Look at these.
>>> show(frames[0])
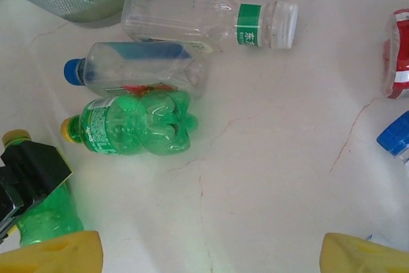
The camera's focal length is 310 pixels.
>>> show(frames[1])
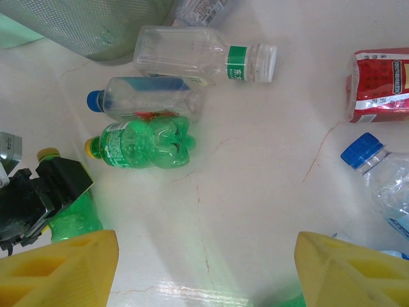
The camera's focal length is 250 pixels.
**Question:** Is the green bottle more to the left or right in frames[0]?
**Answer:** left

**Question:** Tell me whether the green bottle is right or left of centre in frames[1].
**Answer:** left

